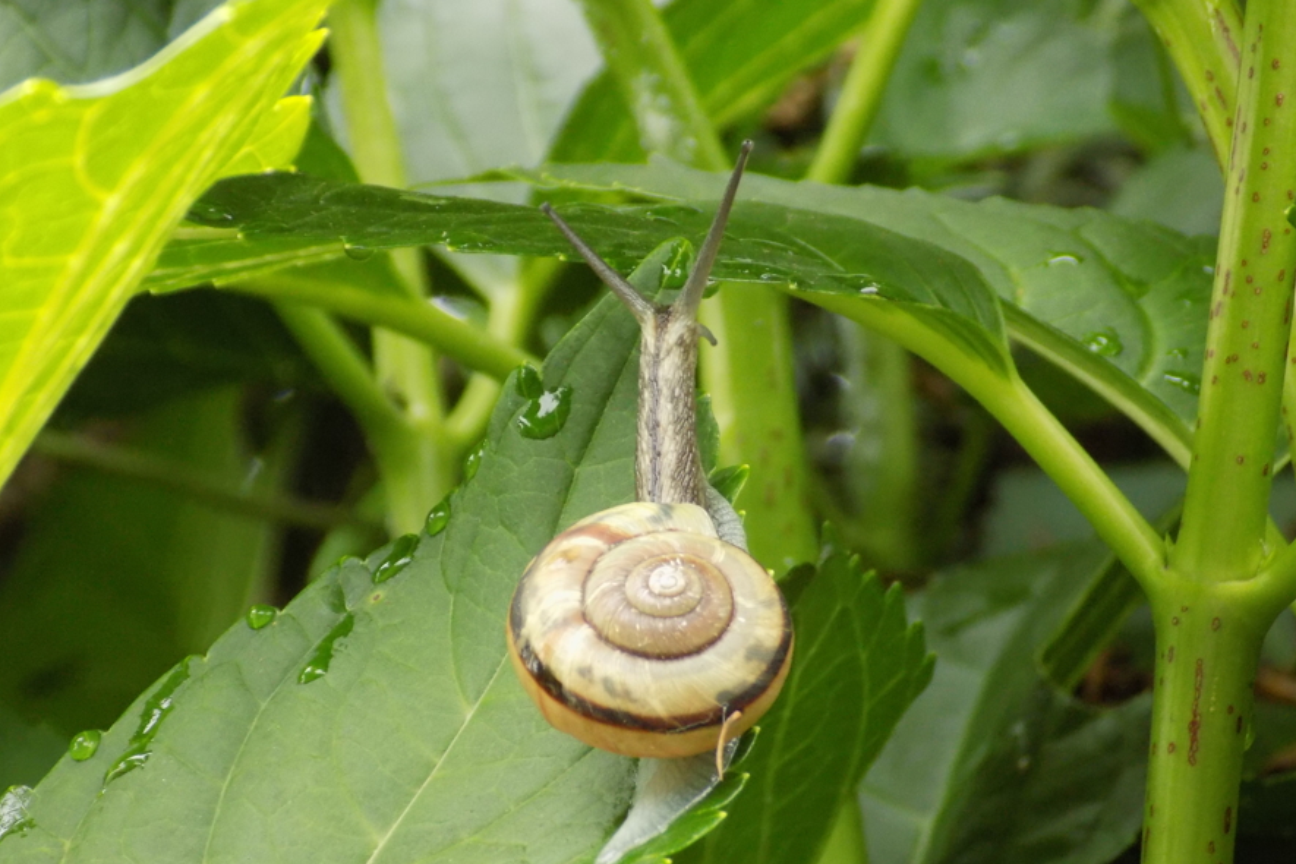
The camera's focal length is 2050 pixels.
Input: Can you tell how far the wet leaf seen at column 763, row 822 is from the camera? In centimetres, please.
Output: 17 centimetres
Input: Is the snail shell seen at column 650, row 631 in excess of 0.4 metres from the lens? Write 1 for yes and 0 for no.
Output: 0
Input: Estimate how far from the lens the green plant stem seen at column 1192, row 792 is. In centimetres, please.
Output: 15 centimetres
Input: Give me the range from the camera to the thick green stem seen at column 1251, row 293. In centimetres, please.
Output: 15 centimetres
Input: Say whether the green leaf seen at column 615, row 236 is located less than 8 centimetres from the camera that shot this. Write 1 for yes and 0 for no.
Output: 0
